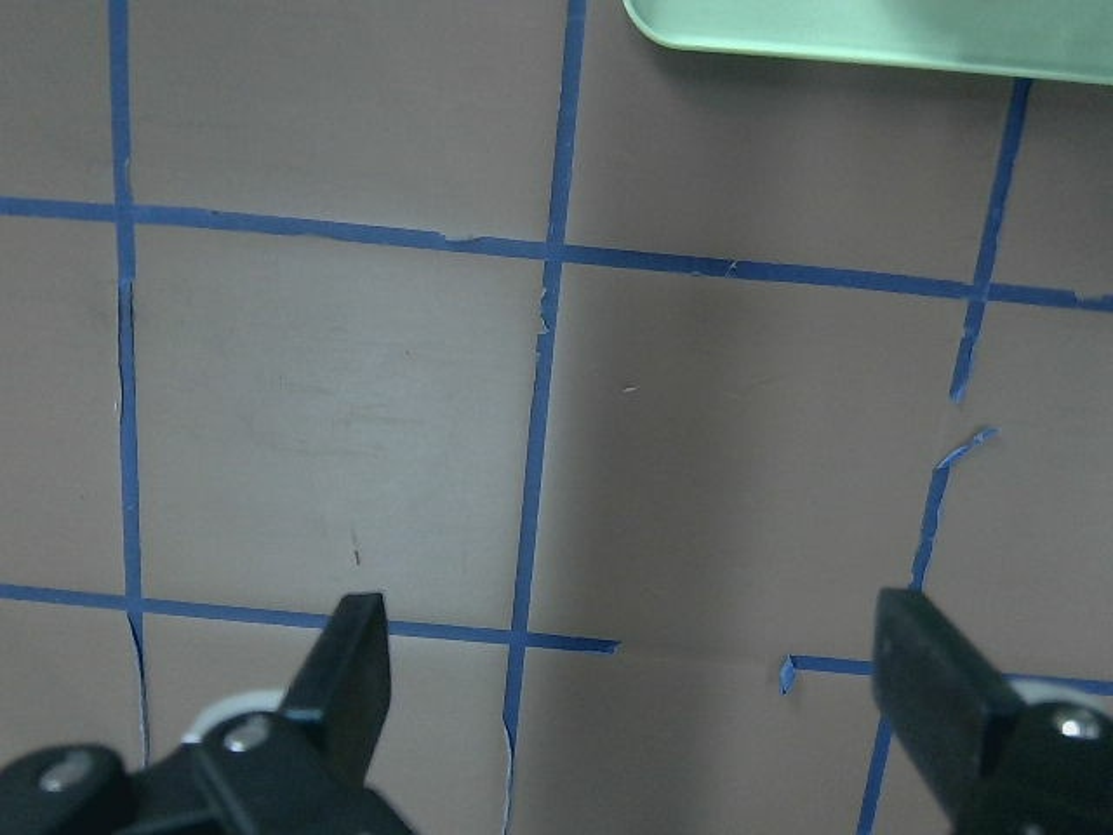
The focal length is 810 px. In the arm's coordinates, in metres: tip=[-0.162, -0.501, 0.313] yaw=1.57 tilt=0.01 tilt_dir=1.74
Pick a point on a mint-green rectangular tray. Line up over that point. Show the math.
Mint-green rectangular tray: at (1037, 39)
Where the gripper would land: (595, 370)
Offset right in the image ≈ 0.232 m
Offset up in the image ≈ 0.172 m
Image right, in the arm's axes = (cos(yaw), sin(yaw)) = (cos(1.57), sin(1.57)) = (0.001, 1.000)
Image up, in the arm's axes = (-sin(yaw), cos(yaw)) = (-1.000, 0.001)
Move = offset right × image right + offset up × image up = 0.232 × (0.001, 1.000) + 0.172 × (-1.000, 0.001) = (-0.172, 0.232) m
Target = tip + move = (-0.162, -0.501) + (-0.172, 0.232) = (-0.334, -0.269) m
Distance to move = √((-0.172)² + 0.232²) = 0.289 m
Lined up to begin with (within 0.02 m)? 0.289 ≥ 0.02, so no
